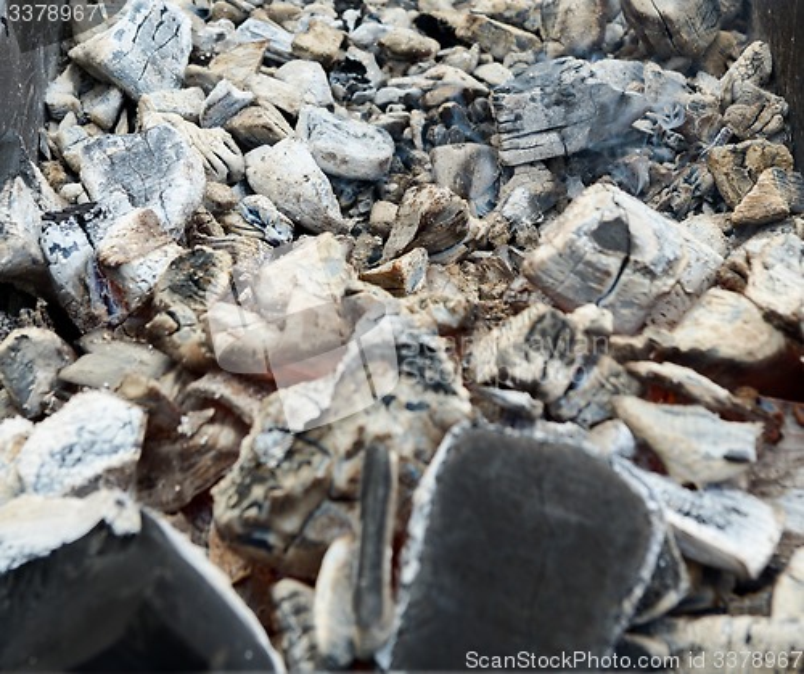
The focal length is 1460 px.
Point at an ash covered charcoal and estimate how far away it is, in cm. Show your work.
Position in the image: (516, 550)
Opposite edges: (401, 599), (652, 505)
Apparent span = √((652 − 401)² + (599 − 505)²) = 268 px
Physical span ≈ 6.4 cm
Distance from the camera = focal length × physical span / apparent span = 1460 × 6.4 / 268 = 34.9 cm
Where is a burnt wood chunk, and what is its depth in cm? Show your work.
Position in the image: (566, 108)
Opposite edges: (497, 129), (640, 81)
Apparent span = √((640 − 497)² + (129 − 81)²) = 151 px
Physical span ≈ 5.6 cm
Distance from the camera = focal length × physical span / apparent span = 1460 × 5.6 / 151 = 54.1 cm
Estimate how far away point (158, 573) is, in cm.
34.4
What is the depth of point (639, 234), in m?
0.417
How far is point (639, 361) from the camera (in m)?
0.405
